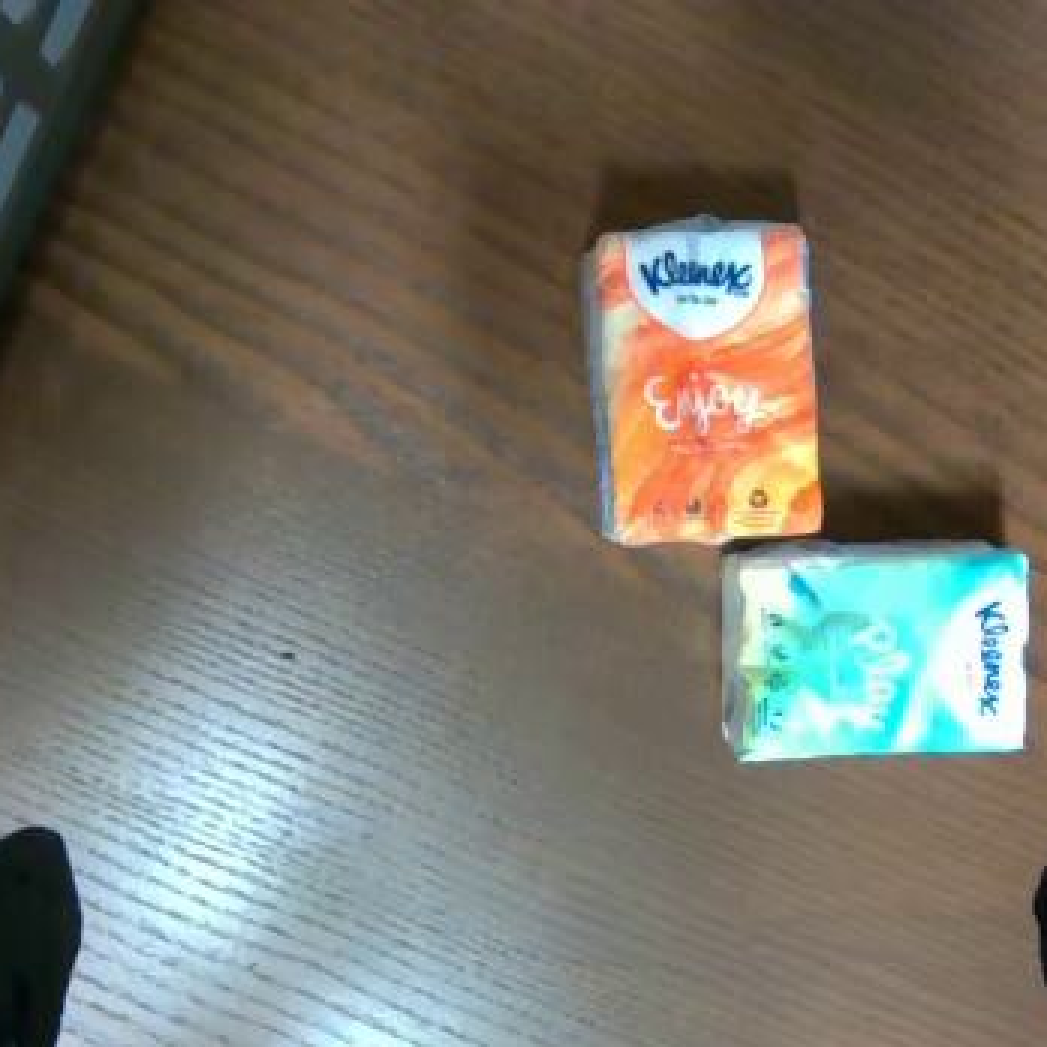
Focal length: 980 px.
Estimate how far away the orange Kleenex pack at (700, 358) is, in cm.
23.1
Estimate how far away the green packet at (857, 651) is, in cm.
24.3
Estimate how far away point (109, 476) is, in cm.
24.9
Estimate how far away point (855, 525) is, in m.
0.27
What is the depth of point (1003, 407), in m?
0.27
